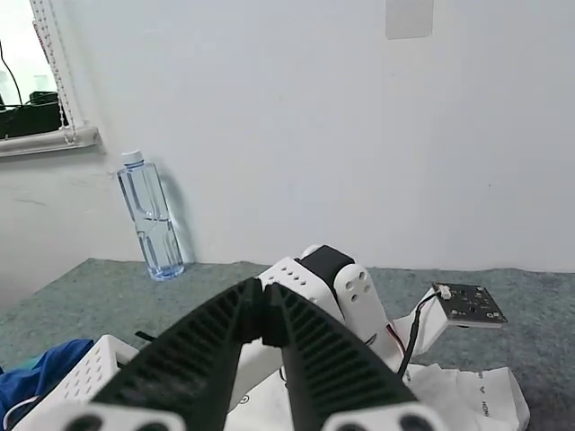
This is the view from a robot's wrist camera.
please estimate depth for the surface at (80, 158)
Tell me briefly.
Somewhere near 77.0 cm.
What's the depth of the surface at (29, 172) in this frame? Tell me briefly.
82.9 cm.
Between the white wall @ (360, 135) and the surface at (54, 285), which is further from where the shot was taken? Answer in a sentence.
The surface at (54, 285), it's more distant.
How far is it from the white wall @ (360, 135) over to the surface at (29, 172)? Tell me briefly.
Estimated: 68.7 cm.
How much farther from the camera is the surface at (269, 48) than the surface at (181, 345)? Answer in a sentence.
I'd say 47.7 cm.
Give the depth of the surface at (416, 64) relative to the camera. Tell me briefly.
Roughly 51.5 cm.
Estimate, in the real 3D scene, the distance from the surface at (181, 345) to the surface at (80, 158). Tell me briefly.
Looks like 78.8 cm.
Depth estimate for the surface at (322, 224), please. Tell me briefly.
64.6 cm or so.
